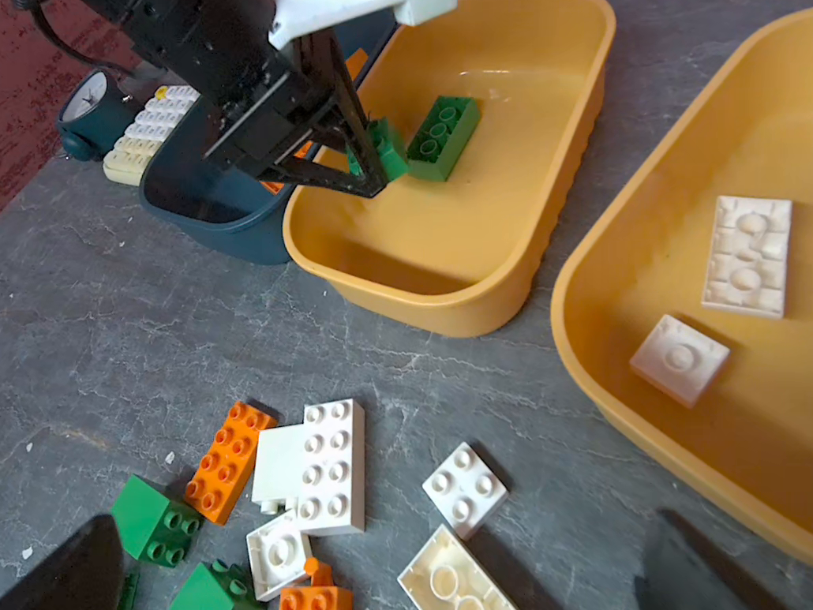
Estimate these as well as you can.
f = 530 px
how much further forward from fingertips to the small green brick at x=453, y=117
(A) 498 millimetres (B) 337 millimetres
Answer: (B) 337 millimetres
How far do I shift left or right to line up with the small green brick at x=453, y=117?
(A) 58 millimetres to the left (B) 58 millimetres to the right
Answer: (B) 58 millimetres to the right
